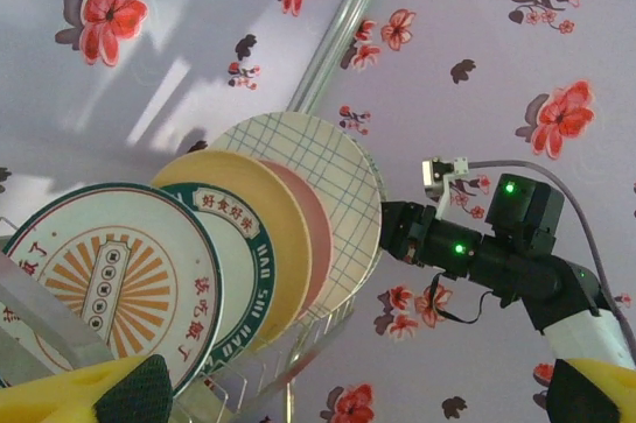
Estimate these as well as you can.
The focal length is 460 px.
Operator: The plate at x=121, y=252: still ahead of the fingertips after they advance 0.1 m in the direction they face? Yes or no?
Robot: Yes.
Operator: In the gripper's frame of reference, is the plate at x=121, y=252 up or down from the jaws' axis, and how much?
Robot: 0.130 m down.
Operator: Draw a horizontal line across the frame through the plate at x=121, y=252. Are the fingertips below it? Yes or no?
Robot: Yes.
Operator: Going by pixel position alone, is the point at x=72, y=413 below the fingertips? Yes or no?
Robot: Yes.
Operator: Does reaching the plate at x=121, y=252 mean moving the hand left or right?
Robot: Left.
